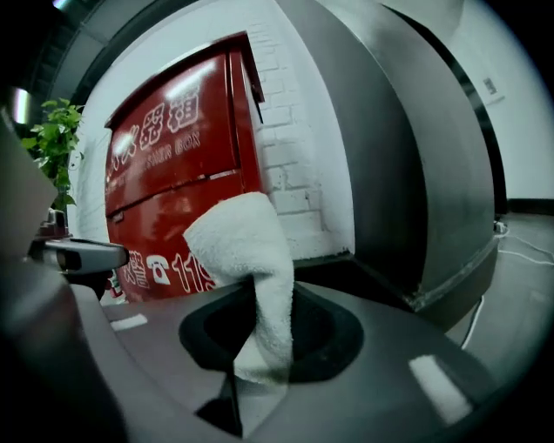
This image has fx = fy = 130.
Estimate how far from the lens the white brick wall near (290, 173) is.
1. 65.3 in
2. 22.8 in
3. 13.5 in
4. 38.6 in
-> 3. 13.5 in
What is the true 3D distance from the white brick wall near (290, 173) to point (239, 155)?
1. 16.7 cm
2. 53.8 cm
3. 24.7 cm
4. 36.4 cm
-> 3. 24.7 cm
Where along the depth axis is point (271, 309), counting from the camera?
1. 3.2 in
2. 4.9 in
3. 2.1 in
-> 1. 3.2 in
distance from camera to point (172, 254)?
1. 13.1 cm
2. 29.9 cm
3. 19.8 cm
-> 1. 13.1 cm
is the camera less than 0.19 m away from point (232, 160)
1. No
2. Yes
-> 2. Yes
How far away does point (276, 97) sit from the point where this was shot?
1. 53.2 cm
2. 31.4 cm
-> 2. 31.4 cm
